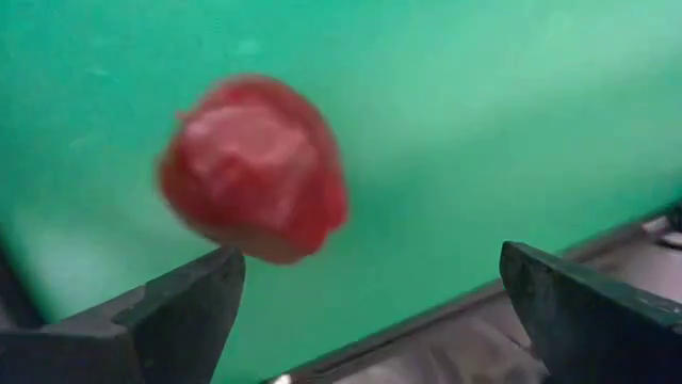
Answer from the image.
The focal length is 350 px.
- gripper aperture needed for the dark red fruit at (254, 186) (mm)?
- Close to 73 mm.
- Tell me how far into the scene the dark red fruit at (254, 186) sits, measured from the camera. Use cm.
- I'd say 12.3 cm.
